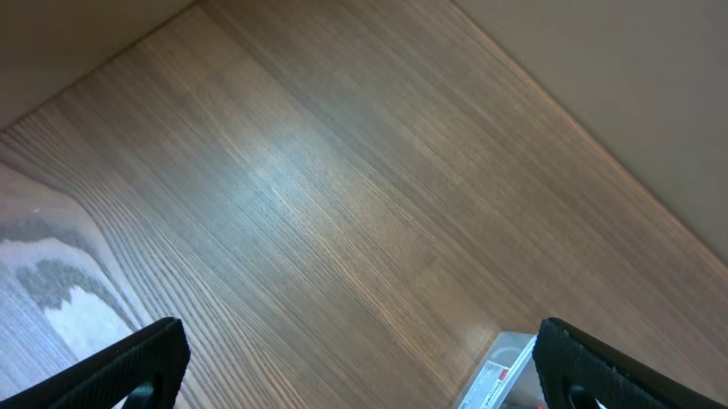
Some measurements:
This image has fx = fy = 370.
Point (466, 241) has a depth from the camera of 47 centimeters.
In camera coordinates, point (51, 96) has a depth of 46 centimeters.
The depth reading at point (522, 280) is 46 centimeters.
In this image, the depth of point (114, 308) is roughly 42 centimeters.
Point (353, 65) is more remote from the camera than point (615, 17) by 11 centimeters.
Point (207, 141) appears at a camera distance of 47 centimeters.
